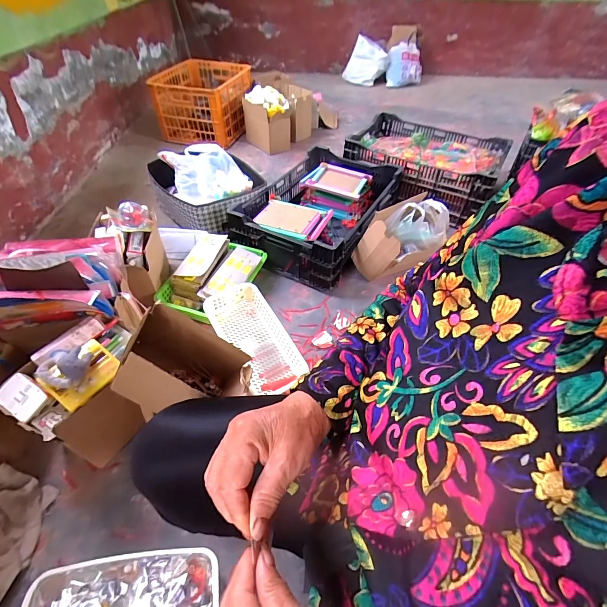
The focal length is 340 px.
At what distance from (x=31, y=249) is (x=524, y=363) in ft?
3.025

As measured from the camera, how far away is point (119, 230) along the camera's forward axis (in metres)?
0.928

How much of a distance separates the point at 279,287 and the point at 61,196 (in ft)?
3.801

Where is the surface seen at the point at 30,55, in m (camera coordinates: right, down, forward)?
(-1.093, -0.992, 1.354)

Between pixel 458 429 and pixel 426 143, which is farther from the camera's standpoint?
pixel 426 143

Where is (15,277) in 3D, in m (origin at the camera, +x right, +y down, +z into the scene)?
(-0.561, -0.051, 0.658)

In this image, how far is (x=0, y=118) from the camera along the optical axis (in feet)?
3.961

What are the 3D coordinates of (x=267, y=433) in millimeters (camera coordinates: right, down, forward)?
(-28, 103, 267)

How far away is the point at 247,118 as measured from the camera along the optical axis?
184.3 cm

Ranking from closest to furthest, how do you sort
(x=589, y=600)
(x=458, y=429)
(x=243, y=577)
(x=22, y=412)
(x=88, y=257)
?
(x=589, y=600)
(x=458, y=429)
(x=243, y=577)
(x=22, y=412)
(x=88, y=257)

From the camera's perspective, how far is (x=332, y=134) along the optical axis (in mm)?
2068

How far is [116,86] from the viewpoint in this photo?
7.018 ft

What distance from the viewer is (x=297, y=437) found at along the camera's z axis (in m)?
0.271

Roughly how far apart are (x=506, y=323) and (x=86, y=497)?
0.875 m

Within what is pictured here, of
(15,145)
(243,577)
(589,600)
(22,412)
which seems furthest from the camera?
(15,145)

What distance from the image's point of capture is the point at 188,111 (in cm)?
189.5

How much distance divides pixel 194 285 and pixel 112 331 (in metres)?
0.309

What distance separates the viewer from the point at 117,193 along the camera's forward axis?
1.647 m

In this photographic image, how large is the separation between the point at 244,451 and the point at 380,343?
16.9 cm

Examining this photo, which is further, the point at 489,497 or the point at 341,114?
the point at 341,114

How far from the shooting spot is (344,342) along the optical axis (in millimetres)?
355

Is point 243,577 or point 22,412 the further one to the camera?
point 22,412

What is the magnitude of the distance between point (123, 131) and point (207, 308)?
198.3 cm
